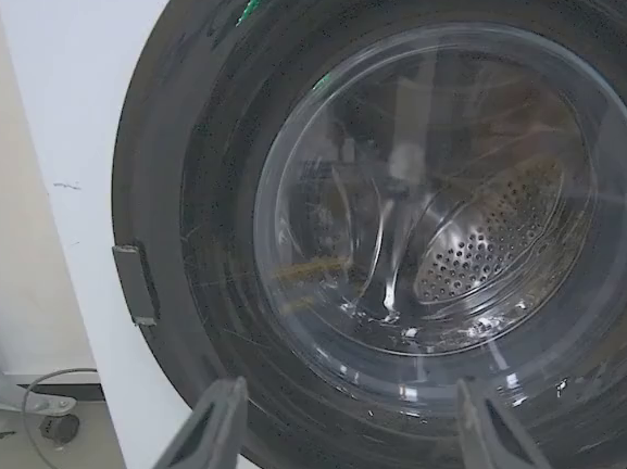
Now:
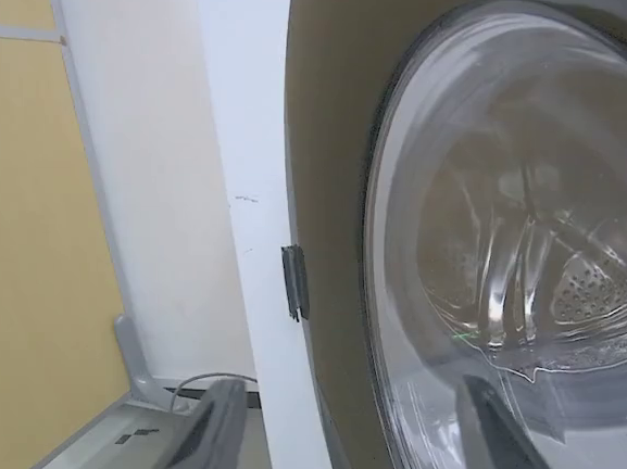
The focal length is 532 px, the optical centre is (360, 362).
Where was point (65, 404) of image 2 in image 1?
out of view
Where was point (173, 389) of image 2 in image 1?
[27, 385]
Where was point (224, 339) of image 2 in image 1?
[77, 331]
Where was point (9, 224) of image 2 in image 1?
out of view
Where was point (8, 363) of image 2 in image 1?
out of view
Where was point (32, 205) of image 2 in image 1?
out of view
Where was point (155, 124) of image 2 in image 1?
out of view
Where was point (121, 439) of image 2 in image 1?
out of view
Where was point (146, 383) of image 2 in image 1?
out of view
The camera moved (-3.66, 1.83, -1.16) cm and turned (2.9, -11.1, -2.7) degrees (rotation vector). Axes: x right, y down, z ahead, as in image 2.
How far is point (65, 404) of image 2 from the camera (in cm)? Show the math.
Same point in image 1: out of view, so can't triangulate
Depth by eye ≈ 99.4 cm
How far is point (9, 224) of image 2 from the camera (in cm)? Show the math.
Same point in image 1: out of view, so can't triangulate
Depth by eye ≈ 83.8 cm
